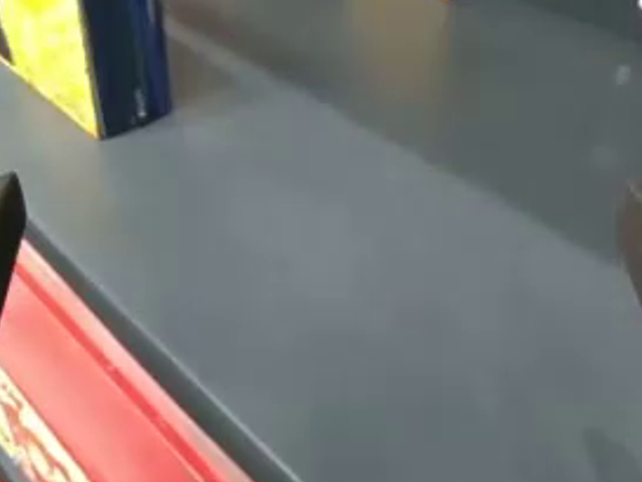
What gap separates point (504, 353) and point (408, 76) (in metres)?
0.160

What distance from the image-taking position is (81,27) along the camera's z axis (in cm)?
29.3

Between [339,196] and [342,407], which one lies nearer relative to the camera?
[342,407]

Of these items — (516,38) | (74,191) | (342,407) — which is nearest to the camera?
(342,407)

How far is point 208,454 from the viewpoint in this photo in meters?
0.223

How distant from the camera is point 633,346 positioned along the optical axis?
0.246 metres

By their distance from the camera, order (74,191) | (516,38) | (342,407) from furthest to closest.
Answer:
(516,38) > (74,191) > (342,407)

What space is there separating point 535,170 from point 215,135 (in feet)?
0.424

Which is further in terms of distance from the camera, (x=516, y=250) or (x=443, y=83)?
(x=443, y=83)

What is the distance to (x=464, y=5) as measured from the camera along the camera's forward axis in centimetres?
41.2

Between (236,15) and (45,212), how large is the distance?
170 millimetres

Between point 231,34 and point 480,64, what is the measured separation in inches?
4.85

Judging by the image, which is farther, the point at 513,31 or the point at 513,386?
the point at 513,31

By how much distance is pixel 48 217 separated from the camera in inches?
11.03

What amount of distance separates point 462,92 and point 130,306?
0.182 meters

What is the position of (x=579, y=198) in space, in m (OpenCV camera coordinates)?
(0.097, -0.016, 0.296)

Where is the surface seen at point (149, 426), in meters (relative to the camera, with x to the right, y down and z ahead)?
(-0.053, 0.058, 0.238)

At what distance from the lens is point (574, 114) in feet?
1.105

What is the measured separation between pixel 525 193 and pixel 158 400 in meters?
0.156

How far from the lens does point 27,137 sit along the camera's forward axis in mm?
316

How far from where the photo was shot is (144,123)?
0.324 metres

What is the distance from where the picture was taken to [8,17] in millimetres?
333

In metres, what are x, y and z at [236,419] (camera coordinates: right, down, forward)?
(-0.025, 0.052, 0.222)
